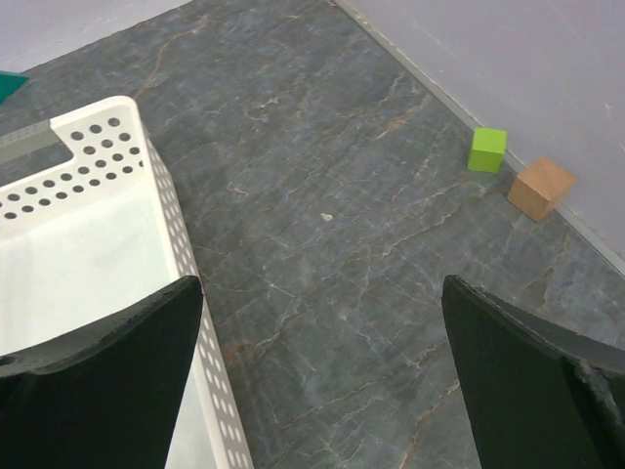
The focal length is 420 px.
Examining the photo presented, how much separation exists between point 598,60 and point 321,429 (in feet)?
0.971

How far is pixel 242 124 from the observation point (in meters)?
0.408

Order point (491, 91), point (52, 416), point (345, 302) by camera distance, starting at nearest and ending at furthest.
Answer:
1. point (52, 416)
2. point (345, 302)
3. point (491, 91)

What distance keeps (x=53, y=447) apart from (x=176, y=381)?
0.179 feet

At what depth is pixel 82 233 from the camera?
36.4 cm

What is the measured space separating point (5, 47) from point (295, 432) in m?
0.524

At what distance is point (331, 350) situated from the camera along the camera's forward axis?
287mm

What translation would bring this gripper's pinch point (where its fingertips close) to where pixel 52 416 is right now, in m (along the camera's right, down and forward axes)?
(-0.046, 0.012, -0.080)

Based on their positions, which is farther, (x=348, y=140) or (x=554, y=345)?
(x=348, y=140)

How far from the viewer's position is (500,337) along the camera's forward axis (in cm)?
9.9

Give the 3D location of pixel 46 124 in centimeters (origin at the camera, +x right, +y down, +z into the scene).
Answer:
(-19.8, -8.2, 31.9)

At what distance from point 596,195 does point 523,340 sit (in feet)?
0.923

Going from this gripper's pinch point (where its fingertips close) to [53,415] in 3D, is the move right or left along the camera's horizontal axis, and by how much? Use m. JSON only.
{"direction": "left", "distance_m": 0.046}

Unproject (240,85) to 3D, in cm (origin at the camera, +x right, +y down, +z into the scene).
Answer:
(-7.4, -15.3, 43.7)

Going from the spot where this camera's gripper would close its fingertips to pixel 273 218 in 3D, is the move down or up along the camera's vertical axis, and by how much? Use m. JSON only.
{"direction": "up", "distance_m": 0.030}

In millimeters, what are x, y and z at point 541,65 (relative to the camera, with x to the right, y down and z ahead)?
(171, -125, 307)

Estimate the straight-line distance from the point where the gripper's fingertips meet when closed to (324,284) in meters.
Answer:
0.164

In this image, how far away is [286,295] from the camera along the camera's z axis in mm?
313

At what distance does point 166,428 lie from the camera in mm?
117

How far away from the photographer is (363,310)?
0.299 meters

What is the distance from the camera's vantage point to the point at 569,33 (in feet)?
0.902

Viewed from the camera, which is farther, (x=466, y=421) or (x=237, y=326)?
(x=237, y=326)

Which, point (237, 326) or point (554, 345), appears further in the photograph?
point (237, 326)

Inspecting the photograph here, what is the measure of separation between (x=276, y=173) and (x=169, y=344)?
26.7cm

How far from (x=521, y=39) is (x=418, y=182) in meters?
0.130

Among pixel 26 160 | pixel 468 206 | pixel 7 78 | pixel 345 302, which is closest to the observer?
pixel 345 302

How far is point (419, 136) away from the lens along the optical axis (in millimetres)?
372
